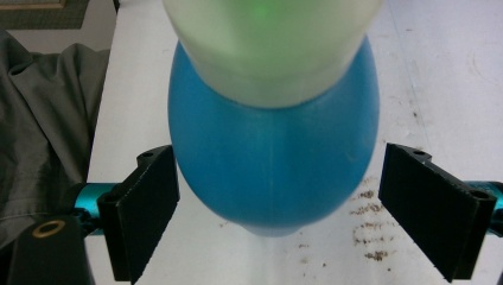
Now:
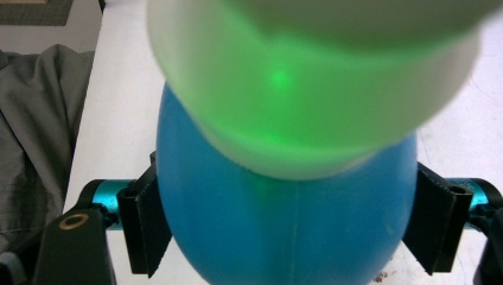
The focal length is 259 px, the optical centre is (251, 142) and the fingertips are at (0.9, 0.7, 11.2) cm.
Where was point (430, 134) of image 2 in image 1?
[431, 120]
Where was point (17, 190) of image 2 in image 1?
[43, 177]
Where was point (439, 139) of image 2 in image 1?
[441, 125]
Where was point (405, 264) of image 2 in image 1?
[405, 244]
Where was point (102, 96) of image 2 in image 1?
[118, 89]
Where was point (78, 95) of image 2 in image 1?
[96, 91]
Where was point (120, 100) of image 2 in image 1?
[134, 93]
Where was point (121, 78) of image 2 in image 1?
[135, 73]
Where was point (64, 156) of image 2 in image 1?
[84, 146]
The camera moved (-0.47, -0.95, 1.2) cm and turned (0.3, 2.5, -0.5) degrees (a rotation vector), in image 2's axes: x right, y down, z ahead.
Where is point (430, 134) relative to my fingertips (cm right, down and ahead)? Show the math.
Match in image 1: (431, 120)
Lens distortion: small
Corrected for the turn = (431, 120) rotated by (-0.3, -2.5, 0.5) degrees = (415, 123)
Parallax in x = 415 - 430 = -15 px
Pixels from centre = 415 - 251 = 164 px
Depth = (focal length * move right - pixels from centre * move ahead) / parallax = (259 * (-0.47) - 164 * 1.2) / (-15) = (-121.73 - 196.8) / (-15) = -318.53 / (-15) = 21.2 cm
Right of the camera ~ 14.8 cm
Down from the camera ~ -0.6 cm
Offset = (right, down, depth) - fingertips = (14.8, -0.6, 21.2) - (0.9, 0.7, 11.2) = (13.9, -1.3, 10.0) cm
Between the fingers? no
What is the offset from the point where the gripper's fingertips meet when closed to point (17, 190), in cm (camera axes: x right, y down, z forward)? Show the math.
Match in image 1: (43, 177)
Lens distortion: small
Corrected for the turn = (43, 177) rotated by (-0.3, -2.5, 0.5) degrees = (23, 178)
Parallax in y = 178 - 190 = -12 px
Pixels from centre = 178 - 142 = 36 px
Depth = (focal length * move down - pixels from centre * move ahead) / parallax = (259 * (-0.95) - 36 * 1.2) / (-12) = (-246.05 - 43.2) / (-12) = -289.25 / (-12) = 24.1 cm
Right of the camera ~ -22.0 cm
Down from the camera ~ 4.6 cm
Offset = (right, down, depth) - fingertips = (-22.0, 4.6, 24.1) - (0.9, 0.7, 11.2) = (-22.9, 3.9, 12.9) cm
Between the fingers? no
